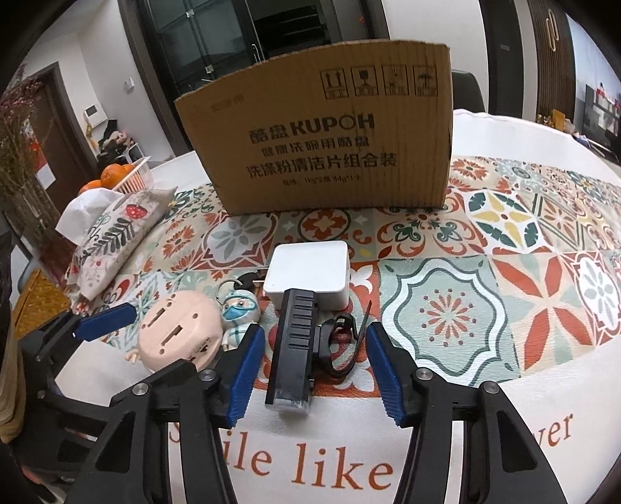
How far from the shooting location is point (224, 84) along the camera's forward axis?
136 mm

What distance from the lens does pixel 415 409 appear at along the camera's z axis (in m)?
0.062

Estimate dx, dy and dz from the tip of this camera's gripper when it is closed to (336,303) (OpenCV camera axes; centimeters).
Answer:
(1.3, -1.4, 1.7)

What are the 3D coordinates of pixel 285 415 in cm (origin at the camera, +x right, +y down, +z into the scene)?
(-1.6, 8.4, 11.6)

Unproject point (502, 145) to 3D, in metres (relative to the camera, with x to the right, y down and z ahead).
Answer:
(0.320, -0.206, 0.272)

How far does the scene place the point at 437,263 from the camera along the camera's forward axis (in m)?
0.161

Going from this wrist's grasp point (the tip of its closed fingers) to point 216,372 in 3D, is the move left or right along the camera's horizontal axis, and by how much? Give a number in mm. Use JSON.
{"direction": "left", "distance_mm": 37}

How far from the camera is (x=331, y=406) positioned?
116mm

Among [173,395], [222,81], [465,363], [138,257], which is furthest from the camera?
[138,257]

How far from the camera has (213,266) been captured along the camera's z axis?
213 mm

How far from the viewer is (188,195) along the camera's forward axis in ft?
1.153

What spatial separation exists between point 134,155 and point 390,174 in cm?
198.2

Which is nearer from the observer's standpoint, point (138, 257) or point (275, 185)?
point (275, 185)

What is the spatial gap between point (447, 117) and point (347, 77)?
0.253 feet

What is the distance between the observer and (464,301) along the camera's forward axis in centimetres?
13.6

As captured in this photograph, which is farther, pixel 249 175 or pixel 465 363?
pixel 249 175

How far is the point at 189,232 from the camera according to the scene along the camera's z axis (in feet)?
0.880

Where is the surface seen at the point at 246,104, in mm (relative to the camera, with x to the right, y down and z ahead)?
(-53, -127, 150)

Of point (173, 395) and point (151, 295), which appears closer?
point (173, 395)

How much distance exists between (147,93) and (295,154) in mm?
1786

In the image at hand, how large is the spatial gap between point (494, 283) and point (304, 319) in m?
0.137

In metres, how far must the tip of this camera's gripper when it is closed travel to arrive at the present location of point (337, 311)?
0.029

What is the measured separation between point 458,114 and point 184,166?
2.212ft

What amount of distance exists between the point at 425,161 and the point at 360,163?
0.176 ft

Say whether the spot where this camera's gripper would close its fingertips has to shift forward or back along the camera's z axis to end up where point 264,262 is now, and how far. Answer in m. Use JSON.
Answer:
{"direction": "forward", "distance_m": 0.072}

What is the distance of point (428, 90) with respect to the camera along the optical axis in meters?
0.116

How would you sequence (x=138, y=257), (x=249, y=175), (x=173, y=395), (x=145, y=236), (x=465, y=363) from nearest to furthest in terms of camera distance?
(x=173, y=395), (x=465, y=363), (x=249, y=175), (x=138, y=257), (x=145, y=236)
